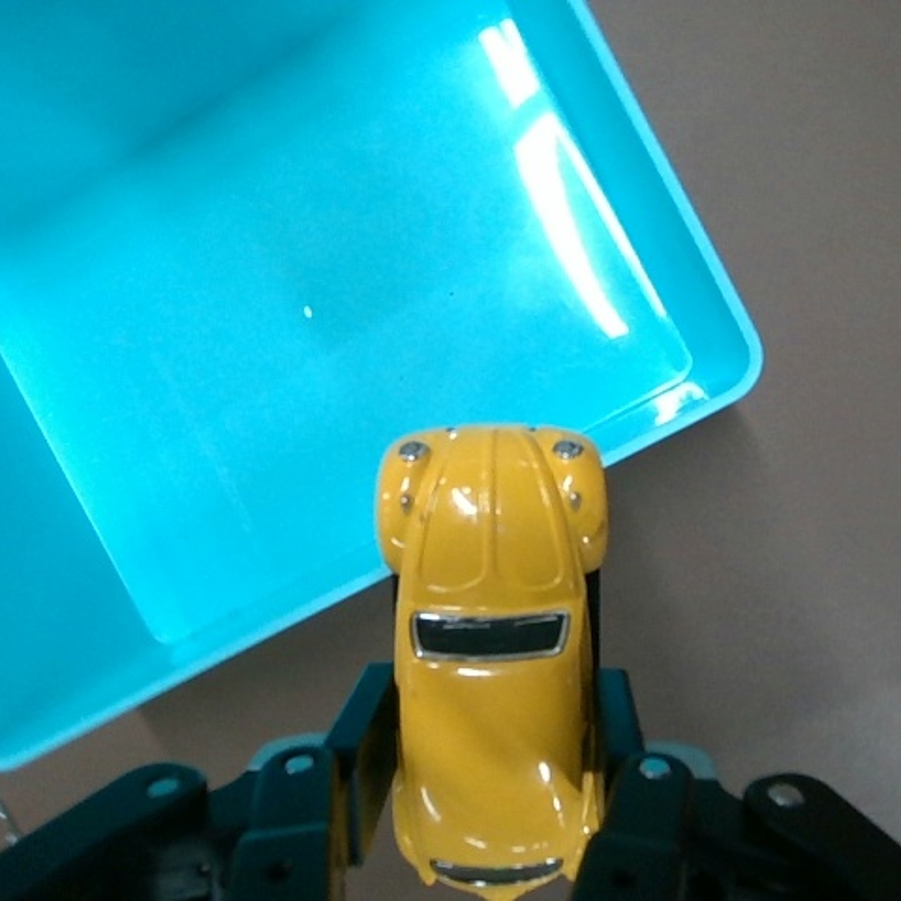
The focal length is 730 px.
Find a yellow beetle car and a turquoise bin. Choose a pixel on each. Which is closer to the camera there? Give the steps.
Yellow beetle car: at (490, 511), depth ≈ 14.5 cm
Turquoise bin: at (254, 243), depth ≈ 33.8 cm
Compare the depths: 14.5 < 33.8
Closer: yellow beetle car
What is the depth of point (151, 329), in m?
0.347
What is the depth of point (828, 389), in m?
0.319
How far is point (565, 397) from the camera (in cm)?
33.0
